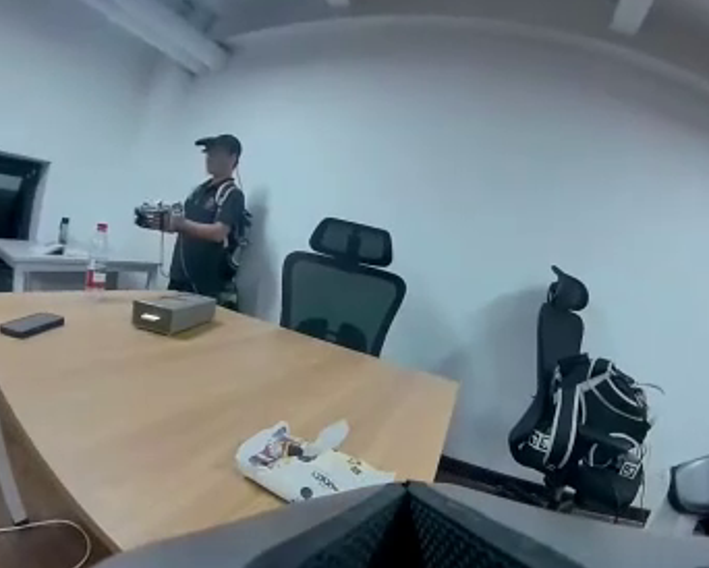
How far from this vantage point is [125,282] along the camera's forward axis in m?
2.293

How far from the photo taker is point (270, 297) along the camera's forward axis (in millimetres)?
2043

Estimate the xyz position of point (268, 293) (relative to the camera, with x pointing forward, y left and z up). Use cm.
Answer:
(205.2, 56.5, -5.4)

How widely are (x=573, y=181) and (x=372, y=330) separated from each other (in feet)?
4.272

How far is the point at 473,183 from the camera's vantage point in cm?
159.9

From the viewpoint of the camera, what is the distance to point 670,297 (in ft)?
3.760

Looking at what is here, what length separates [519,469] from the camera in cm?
138.4

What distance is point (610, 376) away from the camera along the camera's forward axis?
857 millimetres

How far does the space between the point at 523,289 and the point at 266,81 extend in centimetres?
230.0

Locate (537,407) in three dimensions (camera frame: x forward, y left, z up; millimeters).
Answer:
(1046, -729, -482)

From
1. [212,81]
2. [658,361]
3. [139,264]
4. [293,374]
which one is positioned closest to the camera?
[293,374]

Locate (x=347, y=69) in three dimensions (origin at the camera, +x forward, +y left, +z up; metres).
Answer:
(1.941, 0.079, 1.436)

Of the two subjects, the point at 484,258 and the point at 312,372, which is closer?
the point at 312,372

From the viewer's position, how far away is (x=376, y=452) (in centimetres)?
40.9

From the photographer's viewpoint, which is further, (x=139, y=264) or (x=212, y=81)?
(x=212, y=81)

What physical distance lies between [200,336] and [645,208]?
2.028 m

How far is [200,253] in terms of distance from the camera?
178.1cm

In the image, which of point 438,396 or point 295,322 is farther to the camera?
point 295,322

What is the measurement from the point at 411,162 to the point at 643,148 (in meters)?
1.302

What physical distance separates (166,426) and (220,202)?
63.32 inches

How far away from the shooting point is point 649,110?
1.209 metres

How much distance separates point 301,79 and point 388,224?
4.227 feet

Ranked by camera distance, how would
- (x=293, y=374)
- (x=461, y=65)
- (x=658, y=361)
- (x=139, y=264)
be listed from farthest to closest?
1. (x=139, y=264)
2. (x=461, y=65)
3. (x=658, y=361)
4. (x=293, y=374)
